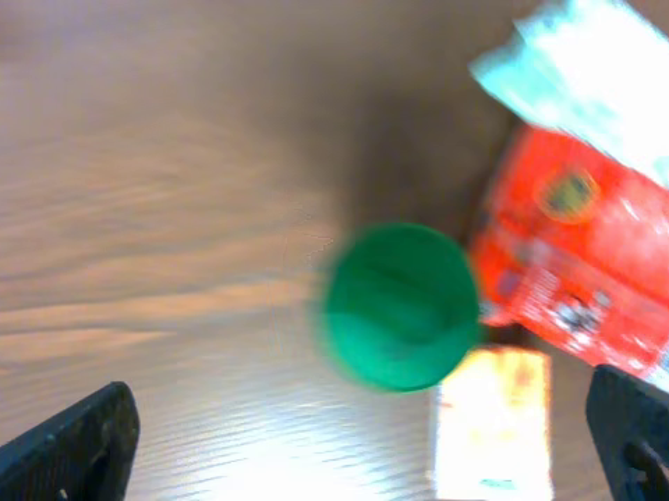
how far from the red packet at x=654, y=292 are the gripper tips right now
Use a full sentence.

The red packet at x=654, y=292 lies roughly 19.2 centimeters from the fingertips.

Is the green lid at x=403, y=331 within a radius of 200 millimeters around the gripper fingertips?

Yes.

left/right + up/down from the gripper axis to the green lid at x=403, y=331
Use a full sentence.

Aligning the claw with the green lid at x=403, y=331 in the gripper frame takes 2.0 centimeters to the right and 3.0 centimeters down.

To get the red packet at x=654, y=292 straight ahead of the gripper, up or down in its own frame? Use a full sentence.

To aim directly at the red packet at x=654, y=292, the end effector must shift, in its own frame, down.

